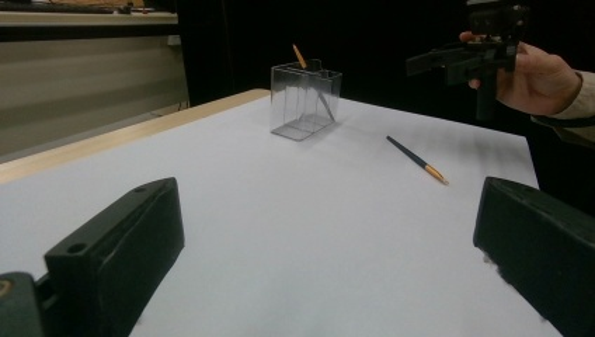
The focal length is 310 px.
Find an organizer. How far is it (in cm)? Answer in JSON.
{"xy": [305, 103], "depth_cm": 44.0}
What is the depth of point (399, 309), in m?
0.217
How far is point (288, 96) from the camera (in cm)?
44.3
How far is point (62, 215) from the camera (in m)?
0.277
